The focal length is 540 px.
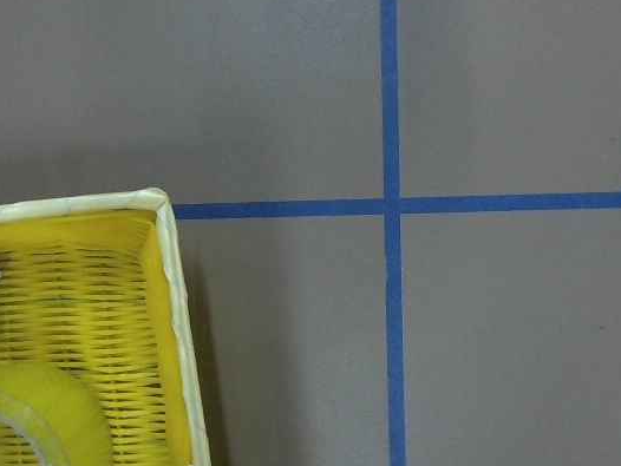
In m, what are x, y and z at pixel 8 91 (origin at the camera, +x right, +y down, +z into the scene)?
(-0.199, -0.093, 0.353)

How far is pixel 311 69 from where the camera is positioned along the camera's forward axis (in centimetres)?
34.5

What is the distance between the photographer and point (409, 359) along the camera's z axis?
1.133 feet

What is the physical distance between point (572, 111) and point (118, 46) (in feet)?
0.950

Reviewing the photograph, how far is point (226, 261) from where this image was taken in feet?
1.138

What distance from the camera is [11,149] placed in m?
0.353

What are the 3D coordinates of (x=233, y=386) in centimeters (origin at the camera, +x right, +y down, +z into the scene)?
(-4.9, 9.8, 34.7)

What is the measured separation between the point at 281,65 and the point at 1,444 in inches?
12.14

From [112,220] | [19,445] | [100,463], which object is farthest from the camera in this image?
[19,445]

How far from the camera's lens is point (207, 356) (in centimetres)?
34.8

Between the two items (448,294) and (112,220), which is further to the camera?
(448,294)

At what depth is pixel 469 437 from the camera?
0.345m

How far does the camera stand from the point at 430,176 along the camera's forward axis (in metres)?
0.343

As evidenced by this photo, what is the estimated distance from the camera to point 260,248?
1.136 feet

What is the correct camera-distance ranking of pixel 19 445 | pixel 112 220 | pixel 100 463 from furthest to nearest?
pixel 19 445, pixel 100 463, pixel 112 220

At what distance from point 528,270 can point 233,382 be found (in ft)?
0.651

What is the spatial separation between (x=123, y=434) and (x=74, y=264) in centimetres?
11.2

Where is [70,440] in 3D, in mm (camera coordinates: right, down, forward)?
(-136, 118, 307)

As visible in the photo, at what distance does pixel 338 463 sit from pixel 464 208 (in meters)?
0.180

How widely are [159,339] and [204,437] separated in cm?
6.7

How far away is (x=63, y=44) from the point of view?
13.80 inches

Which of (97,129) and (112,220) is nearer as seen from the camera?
(112,220)
